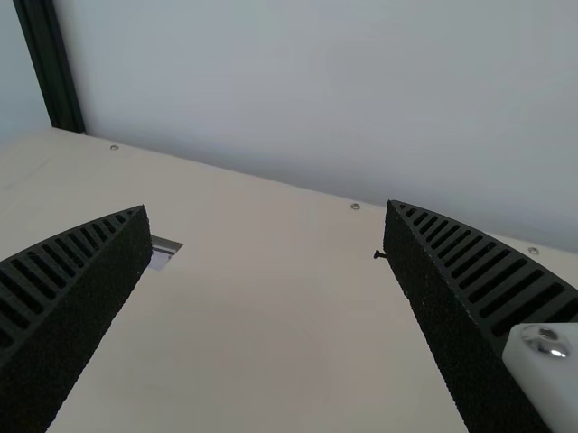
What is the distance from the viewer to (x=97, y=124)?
2.271 ft

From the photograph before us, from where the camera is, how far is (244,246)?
1.476ft

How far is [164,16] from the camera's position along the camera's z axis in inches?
21.19

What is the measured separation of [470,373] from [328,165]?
53.8cm

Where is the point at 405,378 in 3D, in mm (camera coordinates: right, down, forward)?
(105, 148, 322)

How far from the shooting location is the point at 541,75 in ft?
1.465

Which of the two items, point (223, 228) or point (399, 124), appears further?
point (399, 124)

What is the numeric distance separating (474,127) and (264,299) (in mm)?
382

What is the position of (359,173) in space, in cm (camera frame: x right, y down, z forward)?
(11.6, -7.0, 58.8)

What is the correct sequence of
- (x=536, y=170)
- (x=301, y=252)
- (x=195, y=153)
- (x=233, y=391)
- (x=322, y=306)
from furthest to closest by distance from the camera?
1. (x=195, y=153)
2. (x=536, y=170)
3. (x=301, y=252)
4. (x=322, y=306)
5. (x=233, y=391)

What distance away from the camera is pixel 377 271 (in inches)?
17.02

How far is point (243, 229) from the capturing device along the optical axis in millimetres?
479

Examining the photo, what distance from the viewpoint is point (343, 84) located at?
1.716 feet

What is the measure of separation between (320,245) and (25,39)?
59.3 cm

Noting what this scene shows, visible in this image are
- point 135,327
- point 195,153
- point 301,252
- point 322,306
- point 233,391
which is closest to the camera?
point 233,391

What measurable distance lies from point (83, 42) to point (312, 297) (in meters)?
0.585

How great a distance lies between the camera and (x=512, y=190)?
0.532 metres

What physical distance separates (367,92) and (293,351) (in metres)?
0.377

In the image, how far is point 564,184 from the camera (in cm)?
50.8

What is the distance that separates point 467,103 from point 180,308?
457 mm

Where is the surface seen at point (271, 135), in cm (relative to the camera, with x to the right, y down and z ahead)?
(-3.1, -13.6, 60.0)

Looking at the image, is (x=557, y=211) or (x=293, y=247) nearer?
(x=293, y=247)

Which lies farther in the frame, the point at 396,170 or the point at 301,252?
the point at 396,170
